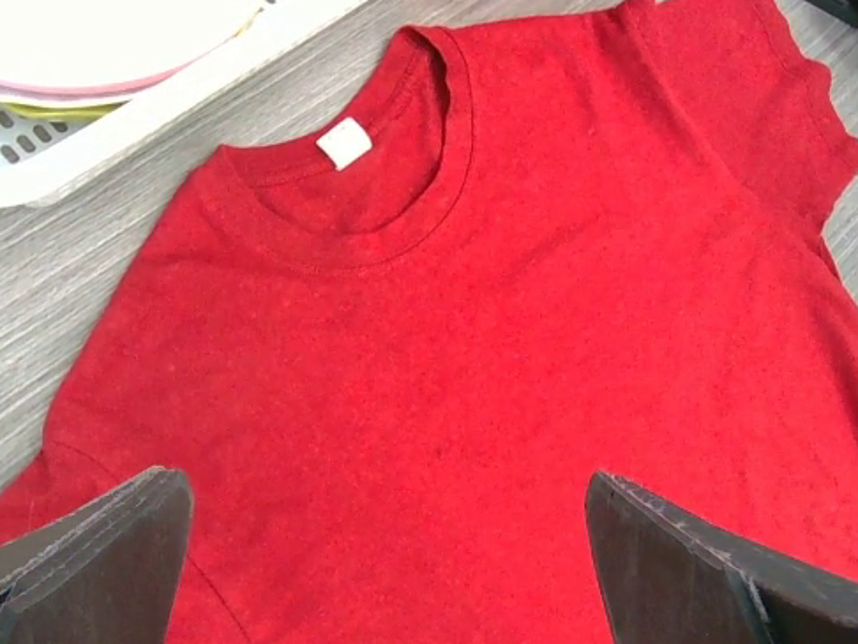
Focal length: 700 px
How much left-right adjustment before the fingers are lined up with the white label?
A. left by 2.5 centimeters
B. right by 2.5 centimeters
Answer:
A
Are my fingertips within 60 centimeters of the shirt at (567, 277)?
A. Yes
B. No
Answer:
A
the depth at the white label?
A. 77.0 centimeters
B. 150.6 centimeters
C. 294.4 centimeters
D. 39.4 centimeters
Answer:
D
